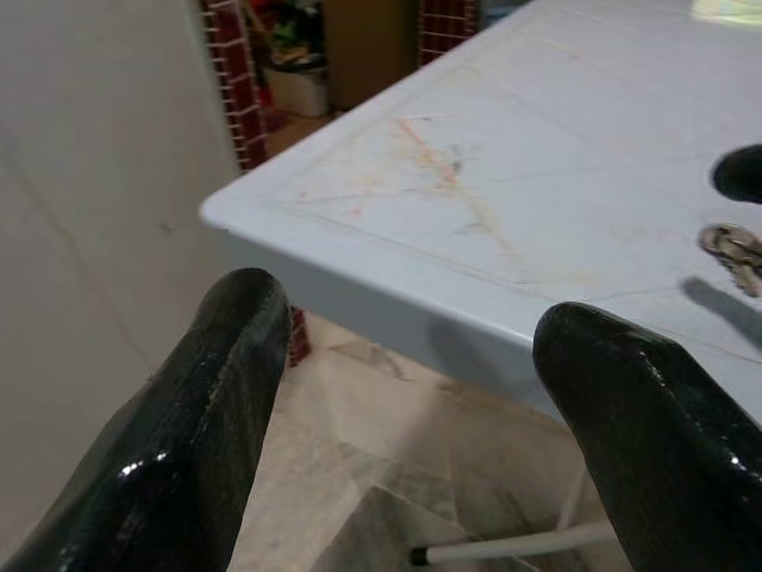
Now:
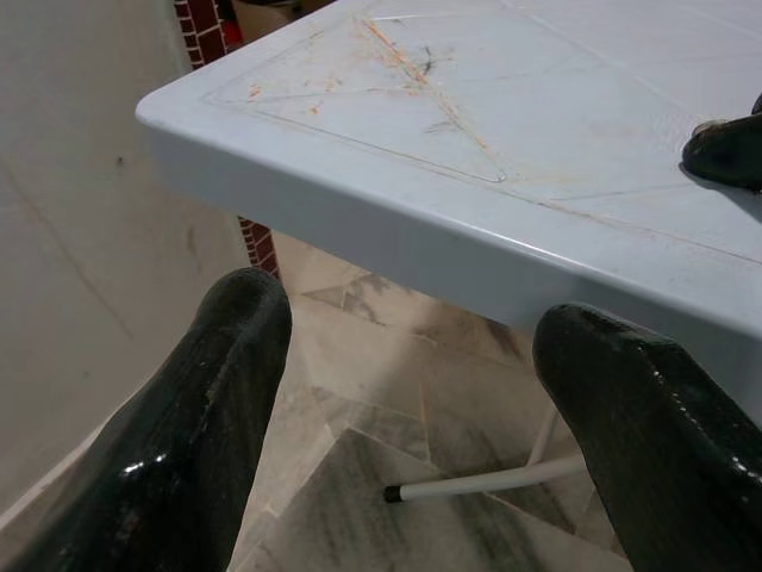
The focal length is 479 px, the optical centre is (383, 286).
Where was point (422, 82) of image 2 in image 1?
[451, 182]
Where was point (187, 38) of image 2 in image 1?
[229, 117]
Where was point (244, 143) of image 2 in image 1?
[297, 244]
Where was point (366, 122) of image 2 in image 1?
[402, 223]
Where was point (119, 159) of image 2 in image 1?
[165, 225]
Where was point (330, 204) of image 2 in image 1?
[373, 301]
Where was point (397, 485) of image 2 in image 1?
[423, 547]
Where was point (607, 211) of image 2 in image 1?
[621, 313]
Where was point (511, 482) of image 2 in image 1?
[540, 546]
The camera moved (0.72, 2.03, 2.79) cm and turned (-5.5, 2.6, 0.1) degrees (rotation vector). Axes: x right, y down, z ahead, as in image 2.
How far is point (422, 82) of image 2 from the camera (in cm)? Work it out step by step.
Match in image 1: (451, 182)
Lens distortion: small
Without the rotation = (451, 182) rotated by (5.5, -2.6, -0.1) degrees = (430, 133)
Disparity in y = 133 - 82 = 51 px
Pixels from centre = 133 - 286 = -153 px
Depth = (focal length * move down - pixels from centre * move ahead) / disparity = (479 * 2.03 - (-153) * 2.79) / 51 = (972.37 - (-426.87)) / 51 = 1399.24 / 51 = 27.4 cm
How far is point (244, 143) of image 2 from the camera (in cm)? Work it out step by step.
Match in image 1: (297, 244)
Lens distortion: small
Without the rotation = (297, 244) rotated by (5.5, -2.6, -0.1) degrees = (273, 197)
Disparity in y = 197 - 143 = 54 px
Pixels from centre = 197 - 286 = -89 px
Depth = (focal length * move down - pixels from centre * move ahead) / disparity = (479 * 2.03 - (-89) * 2.79) / 54 = (972.37 - (-248.31)) / 54 = 1220.68 / 54 = 22.6 cm
